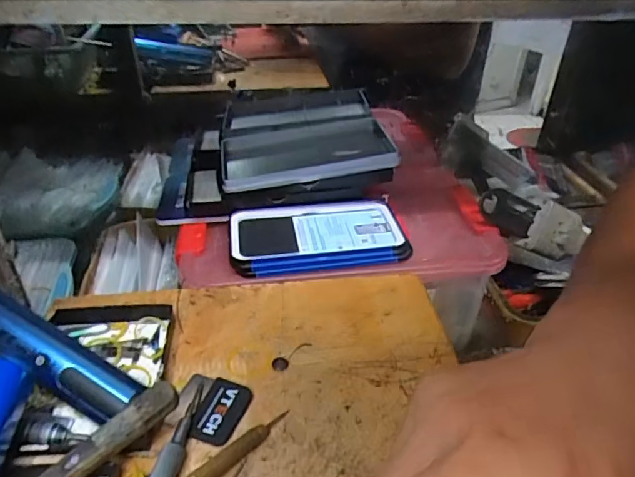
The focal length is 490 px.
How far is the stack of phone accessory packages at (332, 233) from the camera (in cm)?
47.8
